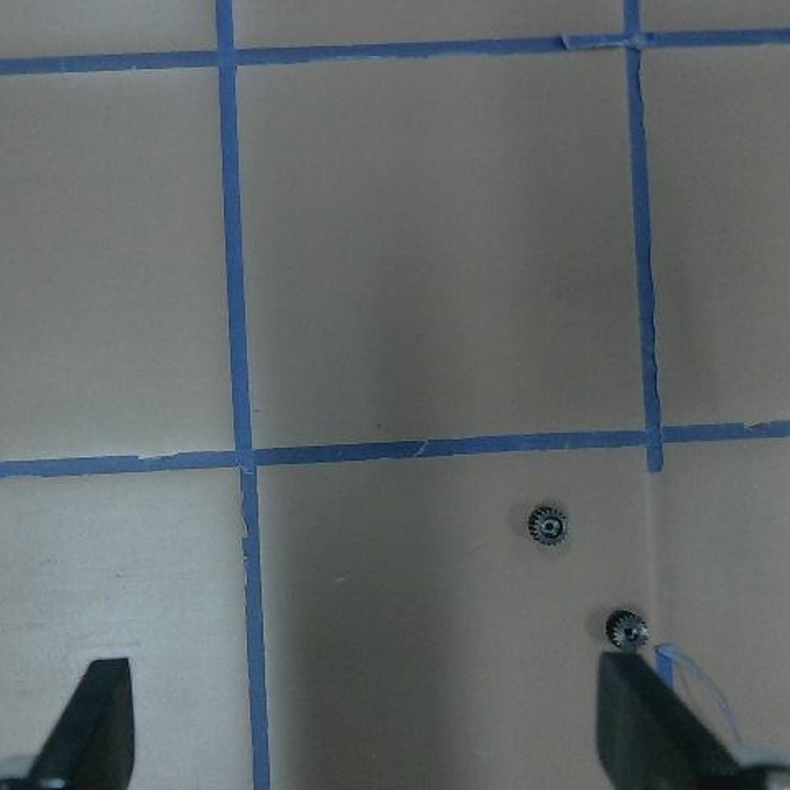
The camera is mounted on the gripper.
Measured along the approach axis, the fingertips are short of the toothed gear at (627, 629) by 27.6 cm.
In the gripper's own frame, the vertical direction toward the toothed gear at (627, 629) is down.
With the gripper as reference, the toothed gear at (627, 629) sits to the right.
